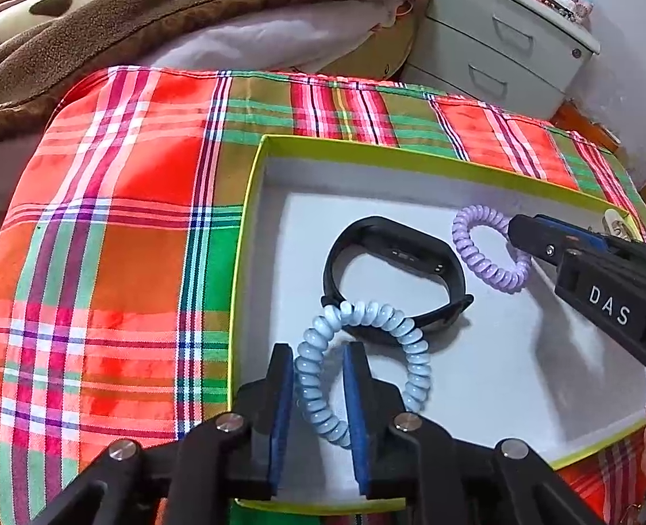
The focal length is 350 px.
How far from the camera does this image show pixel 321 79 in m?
0.24

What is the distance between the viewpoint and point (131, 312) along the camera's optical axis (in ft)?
0.43

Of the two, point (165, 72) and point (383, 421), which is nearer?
point (383, 421)

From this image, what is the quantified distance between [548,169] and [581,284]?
7.90 inches

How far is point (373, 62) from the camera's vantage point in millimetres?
649

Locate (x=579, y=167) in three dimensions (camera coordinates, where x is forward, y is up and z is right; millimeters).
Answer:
(265, 90, 246)

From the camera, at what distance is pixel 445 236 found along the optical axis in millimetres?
183

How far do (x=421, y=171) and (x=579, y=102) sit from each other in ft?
3.50

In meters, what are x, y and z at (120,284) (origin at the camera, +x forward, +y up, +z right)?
(0.135, -0.010, -0.087)

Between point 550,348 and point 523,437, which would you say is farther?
point 550,348

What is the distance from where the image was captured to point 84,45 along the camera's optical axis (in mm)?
236

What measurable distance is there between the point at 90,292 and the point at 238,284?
0.07 m

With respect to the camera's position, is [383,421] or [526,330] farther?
[526,330]

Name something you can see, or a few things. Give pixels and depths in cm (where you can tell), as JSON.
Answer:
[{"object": "pale blue coil band", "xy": [417, 353]}, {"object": "black wristband", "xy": [393, 279], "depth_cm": 16.3}, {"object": "tray", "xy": [258, 190]}]

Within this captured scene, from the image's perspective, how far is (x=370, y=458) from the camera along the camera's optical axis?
2.72 inches

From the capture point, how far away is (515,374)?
0.487 ft

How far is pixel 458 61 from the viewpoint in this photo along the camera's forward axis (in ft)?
2.27

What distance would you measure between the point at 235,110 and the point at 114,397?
16.9 centimetres
